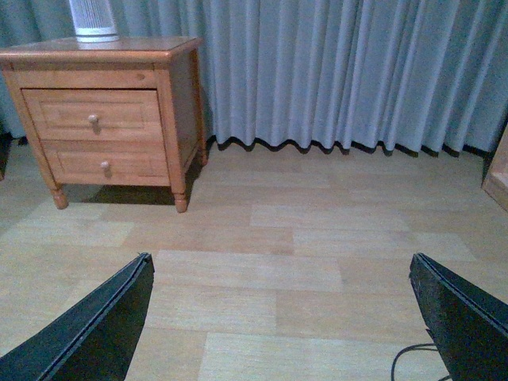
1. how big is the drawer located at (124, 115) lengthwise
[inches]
14.6 inches
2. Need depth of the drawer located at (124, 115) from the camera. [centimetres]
86.3 centimetres
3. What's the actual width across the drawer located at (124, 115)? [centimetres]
14.1 centimetres
